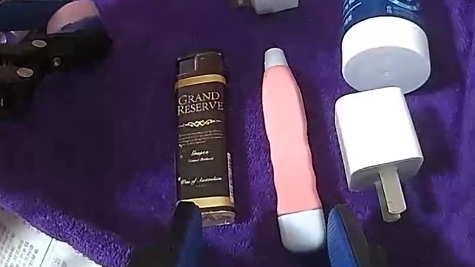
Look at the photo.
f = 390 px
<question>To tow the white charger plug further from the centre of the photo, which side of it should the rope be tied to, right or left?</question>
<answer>Right</answer>
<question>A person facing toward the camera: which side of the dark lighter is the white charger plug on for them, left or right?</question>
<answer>Left</answer>
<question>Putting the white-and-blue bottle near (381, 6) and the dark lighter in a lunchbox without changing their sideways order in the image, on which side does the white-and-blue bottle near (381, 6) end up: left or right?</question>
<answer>Right</answer>
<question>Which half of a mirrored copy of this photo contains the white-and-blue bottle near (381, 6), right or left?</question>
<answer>Left</answer>
